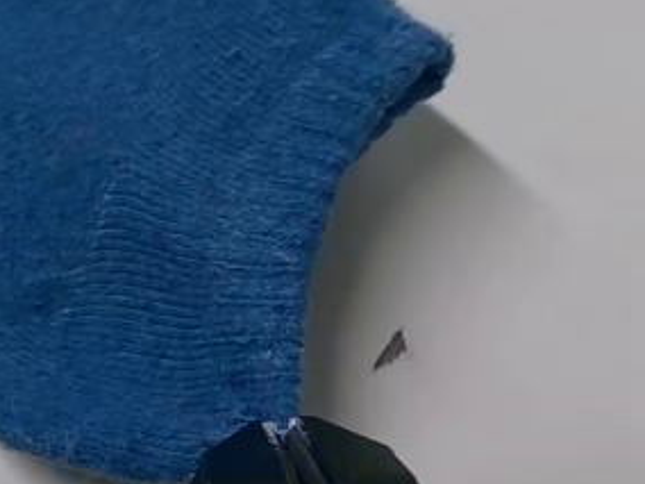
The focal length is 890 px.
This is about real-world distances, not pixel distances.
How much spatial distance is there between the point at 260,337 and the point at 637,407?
0.048 m

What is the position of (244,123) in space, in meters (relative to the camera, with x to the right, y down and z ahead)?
(-0.012, -0.016, 0.130)

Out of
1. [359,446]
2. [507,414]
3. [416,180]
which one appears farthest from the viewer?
[416,180]

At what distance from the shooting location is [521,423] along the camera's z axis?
114mm

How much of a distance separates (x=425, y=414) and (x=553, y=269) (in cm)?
2.9

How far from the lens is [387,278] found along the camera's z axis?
128mm

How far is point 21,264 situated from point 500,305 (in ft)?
0.220

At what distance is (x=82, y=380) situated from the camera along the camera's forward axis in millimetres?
111

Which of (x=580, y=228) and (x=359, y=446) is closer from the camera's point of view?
(x=359, y=446)

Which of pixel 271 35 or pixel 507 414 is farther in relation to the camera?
pixel 271 35

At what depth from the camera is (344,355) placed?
0.120m

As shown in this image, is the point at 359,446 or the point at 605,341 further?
the point at 605,341

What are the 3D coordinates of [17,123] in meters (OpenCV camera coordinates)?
(-0.049, -0.019, 0.140)

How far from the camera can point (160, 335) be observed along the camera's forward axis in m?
0.113

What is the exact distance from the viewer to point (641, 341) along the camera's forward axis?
12.0 centimetres

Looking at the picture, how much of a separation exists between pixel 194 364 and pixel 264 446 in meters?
0.024

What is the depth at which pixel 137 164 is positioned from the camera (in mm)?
129

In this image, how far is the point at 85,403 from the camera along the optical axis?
0.358 feet

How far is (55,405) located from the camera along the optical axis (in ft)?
0.360

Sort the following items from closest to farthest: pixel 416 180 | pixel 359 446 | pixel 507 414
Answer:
pixel 359 446, pixel 507 414, pixel 416 180

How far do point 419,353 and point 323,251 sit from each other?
0.071 feet

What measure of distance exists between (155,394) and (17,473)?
0.080 ft

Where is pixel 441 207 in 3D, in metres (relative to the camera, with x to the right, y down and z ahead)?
(0.017, -0.004, 0.134)
